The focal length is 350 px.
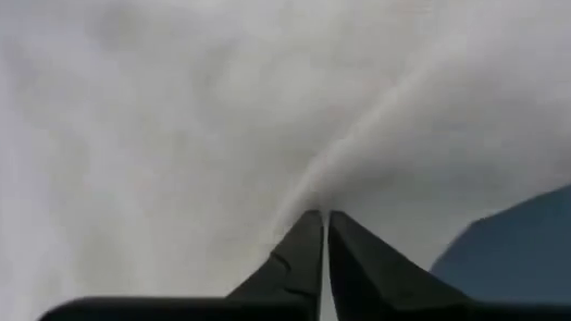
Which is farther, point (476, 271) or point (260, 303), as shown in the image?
point (476, 271)

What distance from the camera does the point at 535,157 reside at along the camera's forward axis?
0.108 meters

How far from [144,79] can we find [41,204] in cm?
9.6

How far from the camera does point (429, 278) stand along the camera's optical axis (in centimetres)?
6.5

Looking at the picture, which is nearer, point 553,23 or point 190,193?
point 553,23

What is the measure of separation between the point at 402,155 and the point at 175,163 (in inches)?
3.81

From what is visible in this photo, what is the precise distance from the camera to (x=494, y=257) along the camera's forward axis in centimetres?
11.8

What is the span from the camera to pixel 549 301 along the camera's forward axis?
0.375ft

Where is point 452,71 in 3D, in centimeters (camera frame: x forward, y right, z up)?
(11.2, 5.4, 2.9)

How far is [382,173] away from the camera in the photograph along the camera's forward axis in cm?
12.2

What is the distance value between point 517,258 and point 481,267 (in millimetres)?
12

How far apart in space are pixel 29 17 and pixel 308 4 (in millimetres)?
142

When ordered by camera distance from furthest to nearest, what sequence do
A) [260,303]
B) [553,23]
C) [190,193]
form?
1. [190,193]
2. [553,23]
3. [260,303]

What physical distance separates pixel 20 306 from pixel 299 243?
216 millimetres

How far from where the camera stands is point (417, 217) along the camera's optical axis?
0.123 m

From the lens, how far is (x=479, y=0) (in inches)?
4.36

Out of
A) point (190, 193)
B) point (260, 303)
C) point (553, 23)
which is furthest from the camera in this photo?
point (190, 193)

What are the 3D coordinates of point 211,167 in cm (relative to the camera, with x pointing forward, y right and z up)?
(15.1, -3.2, -0.3)

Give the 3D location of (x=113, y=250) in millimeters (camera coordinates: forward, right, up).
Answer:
(178, -87, -46)

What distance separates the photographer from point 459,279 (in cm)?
12.2

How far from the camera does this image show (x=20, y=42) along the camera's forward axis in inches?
7.09

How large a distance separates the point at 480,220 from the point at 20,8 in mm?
227

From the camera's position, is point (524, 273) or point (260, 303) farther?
point (524, 273)
